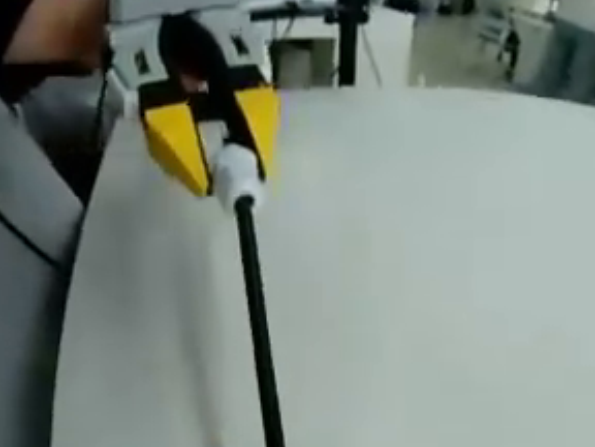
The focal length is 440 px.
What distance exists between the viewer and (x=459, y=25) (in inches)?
195.37

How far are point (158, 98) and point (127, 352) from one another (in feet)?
0.496

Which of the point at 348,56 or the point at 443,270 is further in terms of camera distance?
the point at 348,56

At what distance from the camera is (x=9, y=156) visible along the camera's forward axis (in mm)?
325

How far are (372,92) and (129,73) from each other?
544 millimetres

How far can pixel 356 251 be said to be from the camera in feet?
1.070

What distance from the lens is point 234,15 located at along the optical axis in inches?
9.90

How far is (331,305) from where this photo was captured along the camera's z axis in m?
0.277

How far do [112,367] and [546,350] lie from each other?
273mm

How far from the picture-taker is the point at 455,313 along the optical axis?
0.268 metres

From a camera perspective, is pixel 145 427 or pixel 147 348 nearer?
pixel 145 427

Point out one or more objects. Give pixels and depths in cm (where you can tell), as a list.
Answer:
- gland [240, 191]: 17.9 cm
- cable [261, 371]

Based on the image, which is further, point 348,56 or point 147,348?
point 348,56

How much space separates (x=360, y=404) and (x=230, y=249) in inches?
6.45

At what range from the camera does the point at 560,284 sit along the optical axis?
0.294 meters

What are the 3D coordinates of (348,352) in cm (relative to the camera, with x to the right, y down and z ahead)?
(2.9, 7.4, 24.3)

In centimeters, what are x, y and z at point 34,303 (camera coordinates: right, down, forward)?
(-19.3, 4.5, 27.6)

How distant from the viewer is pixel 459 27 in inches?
193.95
